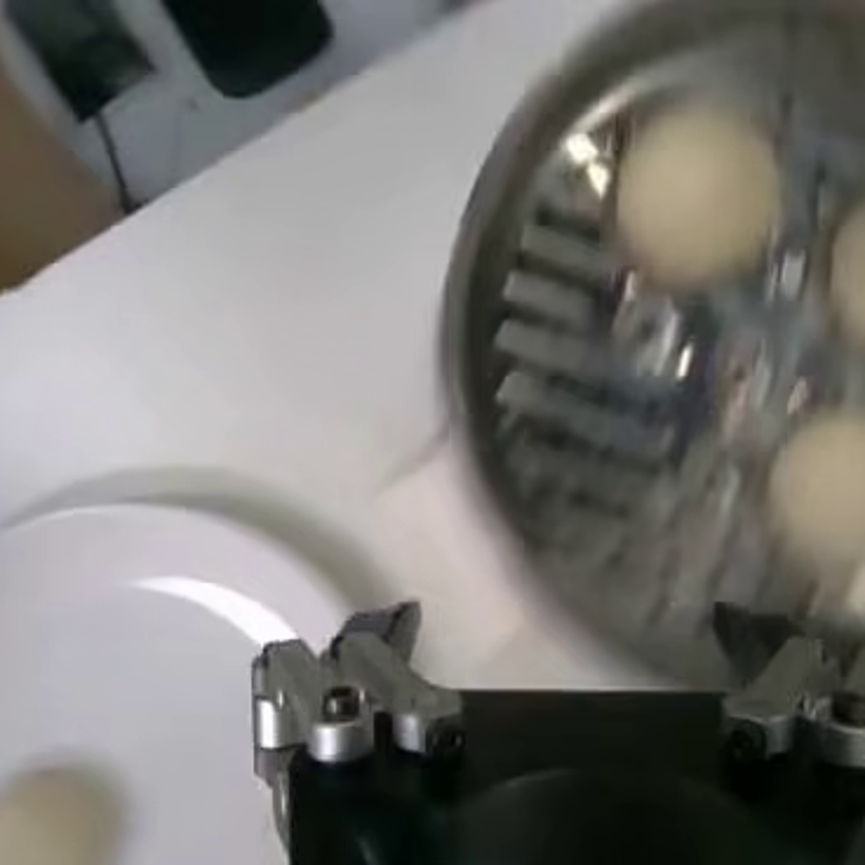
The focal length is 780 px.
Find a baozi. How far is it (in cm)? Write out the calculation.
Location: (701, 196)
Endpoints: (698, 102), (698, 285)
Size in pixels = 285 − 102 = 183 px
Physical size ≈ 8.1 cm
Depth = focal length × physical size ÷ size in pixels = 780 × 8.1 ÷ 183 = 34.5 cm
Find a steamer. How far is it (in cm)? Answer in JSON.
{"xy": [525, 424], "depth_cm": 35.0}
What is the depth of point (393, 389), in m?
0.48
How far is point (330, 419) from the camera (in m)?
0.48
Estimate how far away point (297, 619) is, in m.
0.46
